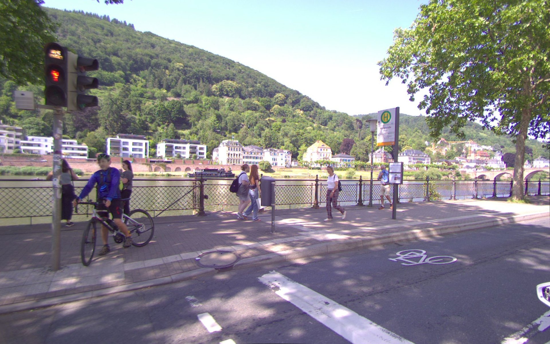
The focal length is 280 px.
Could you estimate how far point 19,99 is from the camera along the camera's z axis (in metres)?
3.71

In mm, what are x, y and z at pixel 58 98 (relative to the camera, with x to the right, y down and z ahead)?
(-3115, -1033, 4012)

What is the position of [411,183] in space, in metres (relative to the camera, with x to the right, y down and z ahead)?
(6.92, 0.48, 14.56)

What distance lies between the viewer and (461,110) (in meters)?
17.1

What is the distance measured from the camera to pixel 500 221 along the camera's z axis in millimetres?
9593

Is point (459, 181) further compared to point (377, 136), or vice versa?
point (459, 181)

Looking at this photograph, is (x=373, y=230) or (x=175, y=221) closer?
(x=373, y=230)

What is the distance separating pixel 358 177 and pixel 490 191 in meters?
12.6

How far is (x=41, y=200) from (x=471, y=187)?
825 inches

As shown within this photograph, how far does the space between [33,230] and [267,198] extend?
5.45 meters

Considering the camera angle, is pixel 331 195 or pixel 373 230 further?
pixel 331 195

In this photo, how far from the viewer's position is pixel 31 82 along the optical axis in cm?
985

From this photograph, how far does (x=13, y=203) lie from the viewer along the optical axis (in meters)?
6.72

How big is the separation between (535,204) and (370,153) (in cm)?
843

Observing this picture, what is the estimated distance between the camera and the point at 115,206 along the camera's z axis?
5.02m

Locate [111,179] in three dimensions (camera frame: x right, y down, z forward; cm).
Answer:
(-288, 8, 492)

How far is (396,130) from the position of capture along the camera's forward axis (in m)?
8.98

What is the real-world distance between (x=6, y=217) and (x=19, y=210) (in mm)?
289

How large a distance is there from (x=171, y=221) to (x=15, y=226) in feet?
11.4

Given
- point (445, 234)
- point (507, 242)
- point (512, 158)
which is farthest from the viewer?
point (512, 158)

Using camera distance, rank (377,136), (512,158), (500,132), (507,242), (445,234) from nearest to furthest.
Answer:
(507,242), (445,234), (377,136), (512,158), (500,132)

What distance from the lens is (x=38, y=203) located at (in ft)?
22.8

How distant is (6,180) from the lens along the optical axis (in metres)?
6.67
